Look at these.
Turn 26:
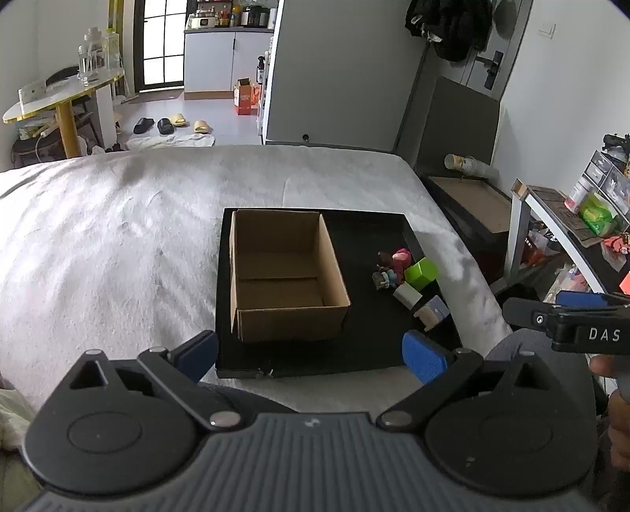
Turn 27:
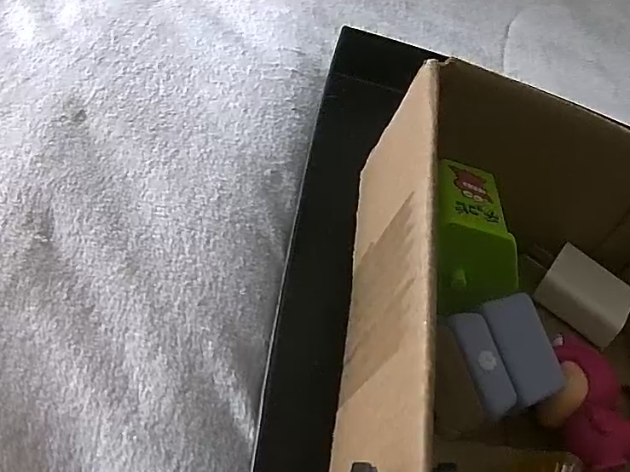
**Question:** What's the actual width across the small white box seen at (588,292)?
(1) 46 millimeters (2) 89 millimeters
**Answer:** 1

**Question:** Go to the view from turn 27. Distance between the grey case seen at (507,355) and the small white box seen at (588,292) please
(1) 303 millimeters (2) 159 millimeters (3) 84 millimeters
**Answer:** 3

